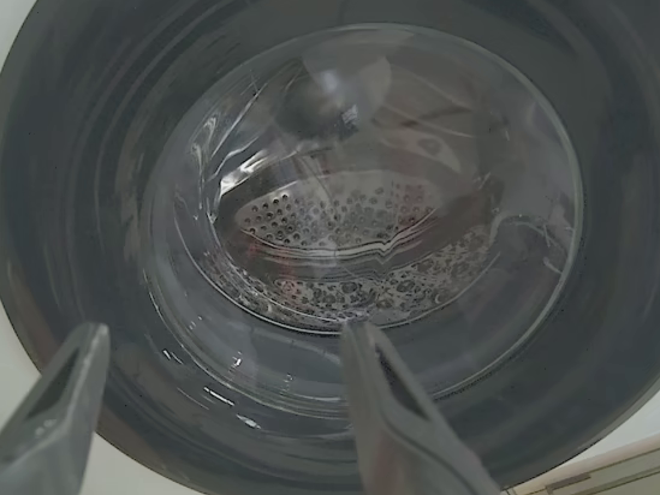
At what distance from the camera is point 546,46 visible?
0.35 m

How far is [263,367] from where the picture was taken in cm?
48.7

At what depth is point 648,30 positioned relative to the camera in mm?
341

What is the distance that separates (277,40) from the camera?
0.36m

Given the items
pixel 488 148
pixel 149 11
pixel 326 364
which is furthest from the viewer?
pixel 326 364

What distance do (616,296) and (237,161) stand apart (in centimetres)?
27.3

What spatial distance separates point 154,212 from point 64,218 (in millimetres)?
64

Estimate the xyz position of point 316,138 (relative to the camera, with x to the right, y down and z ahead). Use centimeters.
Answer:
(-1.0, -7.4, 42.1)

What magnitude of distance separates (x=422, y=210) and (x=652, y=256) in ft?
0.48

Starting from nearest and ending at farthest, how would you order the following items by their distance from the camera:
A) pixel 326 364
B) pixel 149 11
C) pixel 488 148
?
pixel 149 11 < pixel 488 148 < pixel 326 364

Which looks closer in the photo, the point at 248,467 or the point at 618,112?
the point at 618,112

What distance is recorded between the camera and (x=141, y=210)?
40.8cm

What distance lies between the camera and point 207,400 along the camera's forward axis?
463 millimetres

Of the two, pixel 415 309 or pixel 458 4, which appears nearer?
pixel 458 4

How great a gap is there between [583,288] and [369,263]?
0.488 ft

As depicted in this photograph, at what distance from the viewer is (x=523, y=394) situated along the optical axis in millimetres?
474

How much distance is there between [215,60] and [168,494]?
0.39m

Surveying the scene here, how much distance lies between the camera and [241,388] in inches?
18.75

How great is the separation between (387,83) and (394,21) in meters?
0.04

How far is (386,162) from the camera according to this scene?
1.420ft

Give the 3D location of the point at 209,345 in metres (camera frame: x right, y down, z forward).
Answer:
(-0.096, 0.079, 0.461)

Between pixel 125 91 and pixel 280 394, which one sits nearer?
pixel 125 91

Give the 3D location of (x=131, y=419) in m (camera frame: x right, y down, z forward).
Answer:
(-0.159, 0.139, 0.444)
